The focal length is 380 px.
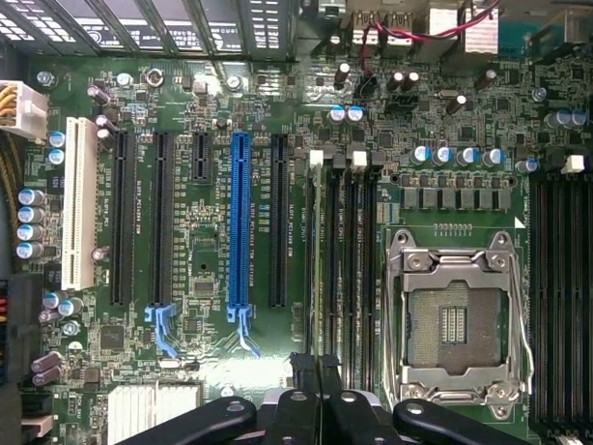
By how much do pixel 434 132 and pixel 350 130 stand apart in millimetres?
47

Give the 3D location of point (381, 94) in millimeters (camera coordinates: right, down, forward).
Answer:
(47, -71, 209)

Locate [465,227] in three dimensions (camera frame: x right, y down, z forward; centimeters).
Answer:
(9.3, 0.3, 20.9)

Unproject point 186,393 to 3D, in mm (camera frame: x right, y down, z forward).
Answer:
(-56, 88, 193)

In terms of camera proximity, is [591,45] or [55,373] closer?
[55,373]

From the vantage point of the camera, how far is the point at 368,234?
0.20m

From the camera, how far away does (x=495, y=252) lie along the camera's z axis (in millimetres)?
205

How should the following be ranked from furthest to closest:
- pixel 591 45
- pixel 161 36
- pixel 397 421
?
1. pixel 591 45
2. pixel 161 36
3. pixel 397 421

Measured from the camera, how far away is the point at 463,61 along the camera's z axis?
0.19 meters

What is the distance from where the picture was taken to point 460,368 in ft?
0.67

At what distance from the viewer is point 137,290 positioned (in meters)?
0.20

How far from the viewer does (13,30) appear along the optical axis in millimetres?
180

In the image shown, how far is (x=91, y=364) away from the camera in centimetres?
19.8

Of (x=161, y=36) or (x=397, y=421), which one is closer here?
(x=397, y=421)

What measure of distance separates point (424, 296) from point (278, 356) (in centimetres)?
8.4

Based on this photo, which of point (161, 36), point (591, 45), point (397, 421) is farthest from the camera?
point (591, 45)

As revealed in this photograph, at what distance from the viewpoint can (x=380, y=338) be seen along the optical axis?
20.4 centimetres

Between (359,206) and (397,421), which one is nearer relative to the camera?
(397,421)

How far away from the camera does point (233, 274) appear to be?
195mm

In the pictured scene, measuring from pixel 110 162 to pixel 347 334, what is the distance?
0.16m

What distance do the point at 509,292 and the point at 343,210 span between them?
100 mm

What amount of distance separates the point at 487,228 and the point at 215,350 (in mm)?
162

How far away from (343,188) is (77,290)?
15.1cm
